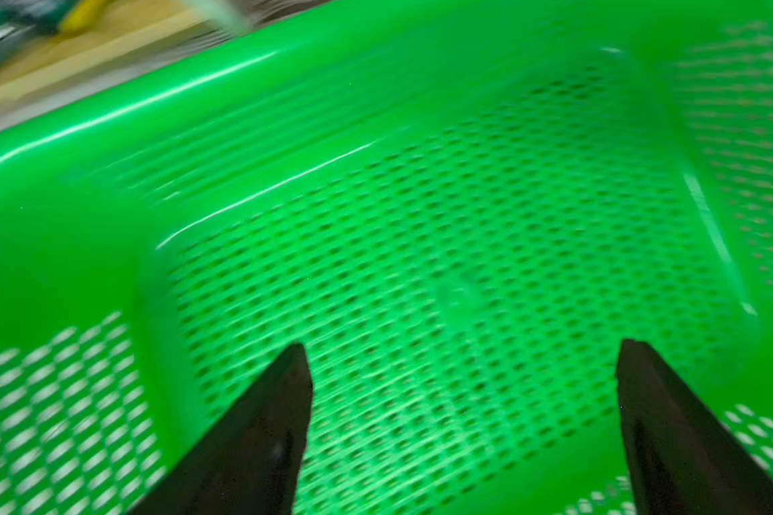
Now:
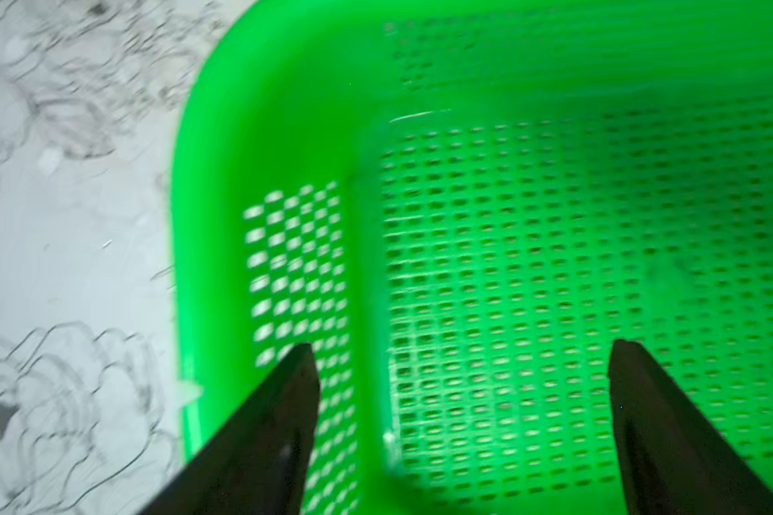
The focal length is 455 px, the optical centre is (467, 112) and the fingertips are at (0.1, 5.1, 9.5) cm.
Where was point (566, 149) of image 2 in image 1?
[341, 207]
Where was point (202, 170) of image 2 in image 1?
out of view
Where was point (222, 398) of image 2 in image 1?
out of view
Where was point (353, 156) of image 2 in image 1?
[137, 281]
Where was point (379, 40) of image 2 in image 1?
[77, 183]
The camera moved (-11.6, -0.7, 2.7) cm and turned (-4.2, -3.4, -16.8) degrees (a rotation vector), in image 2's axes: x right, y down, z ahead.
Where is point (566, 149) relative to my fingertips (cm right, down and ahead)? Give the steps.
Same point in image 1: (341, 207)
Lens distortion: small
Corrected for the turn = (341, 207) rotated by (4.2, 3.4, 16.8) degrees = (354, 137)
Disparity in x = 354 - 566 = -212 px
Pixels from centre = 354 - 467 = -113 px
Depth = (focal length * move right - pixels from centre * move ahead) / disparity = (455 * (-11.6) - (-113) * 2.7) / (-212) = (-5278 - (-305.1)) / (-212) = -4972.9 / (-212) = 23.5 cm
Right of the camera = (x - centre x) * depth / focal length = (566 - 467) * 23.5 / 455 = 5.1 cm
Down from the camera = (y - centre y) * depth / focal length = (149 - 112) * 23.5 / 455 = 1.9 cm
From the fingertips = (right, down, depth) - fingertips = (5.1, 1.9, 23.5) - (0.1, 5.1, 9.5) = (5.0, -3.2, 14.0) cm
If I closed now, would that point be between the fingertips? no
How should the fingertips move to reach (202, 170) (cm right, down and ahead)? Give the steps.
Same point in image 1: out of view, so can't triangulate
Estimated depth ≈ 13.9 cm
Right of the camera = (x - centre x) * depth / focal length = (202 - 467) * 13.9 / 455 = -8.1 cm
Down from the camera = (y - centre y) * depth / focal length = (170 - 112) * 13.9 / 455 = 1.8 cm
From the fingertips = (right, down, depth) - fingertips = (-8.1, 1.8, 13.9) - (0.1, 5.1, 9.5) = (-8.2, -3.3, 4.4) cm
If I closed now, would that point be between the fingertips? no
